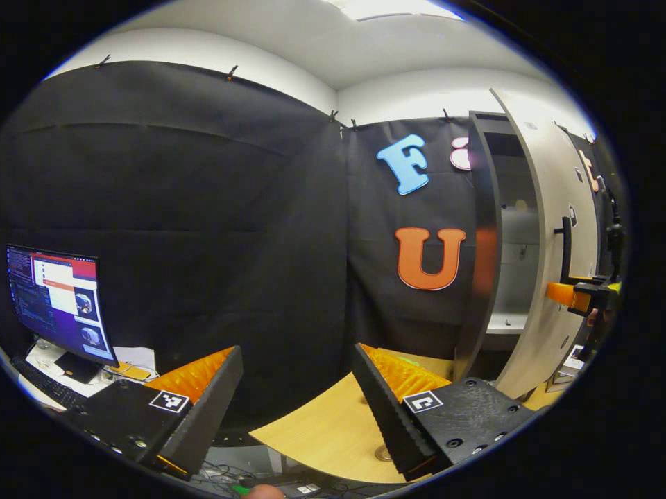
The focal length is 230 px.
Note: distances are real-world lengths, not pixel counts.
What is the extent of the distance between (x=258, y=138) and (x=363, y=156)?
0.598 metres

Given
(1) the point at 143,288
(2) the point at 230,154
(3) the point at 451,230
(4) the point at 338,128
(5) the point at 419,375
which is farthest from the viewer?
(4) the point at 338,128

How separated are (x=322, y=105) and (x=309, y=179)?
128.2 cm

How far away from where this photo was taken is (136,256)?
45.2 cm

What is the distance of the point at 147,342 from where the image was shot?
47.7cm

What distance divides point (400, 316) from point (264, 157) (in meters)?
0.980

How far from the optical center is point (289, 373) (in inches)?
35.86

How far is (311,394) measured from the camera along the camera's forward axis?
103.1 centimetres

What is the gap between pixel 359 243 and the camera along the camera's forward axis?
109.6cm

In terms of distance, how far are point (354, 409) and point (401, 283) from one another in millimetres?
648

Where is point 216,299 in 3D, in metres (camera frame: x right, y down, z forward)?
(-0.400, 0.201, 0.677)

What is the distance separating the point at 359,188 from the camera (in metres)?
1.118

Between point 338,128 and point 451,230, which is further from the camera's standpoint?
point 338,128

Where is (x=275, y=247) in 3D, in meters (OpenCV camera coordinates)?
(-0.226, -0.008, 0.844)

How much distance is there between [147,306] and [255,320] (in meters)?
0.421

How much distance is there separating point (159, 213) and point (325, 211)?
0.726 m

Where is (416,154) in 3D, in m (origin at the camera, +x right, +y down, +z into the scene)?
(0.441, -0.544, 0.981)

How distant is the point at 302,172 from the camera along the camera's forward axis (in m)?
0.935

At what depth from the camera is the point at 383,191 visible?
1.057 m

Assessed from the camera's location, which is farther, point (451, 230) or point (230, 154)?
point (451, 230)

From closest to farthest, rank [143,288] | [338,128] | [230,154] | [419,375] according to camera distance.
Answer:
[419,375] → [143,288] → [230,154] → [338,128]

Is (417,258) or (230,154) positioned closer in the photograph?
(230,154)

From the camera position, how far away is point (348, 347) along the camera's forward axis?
45.09 inches
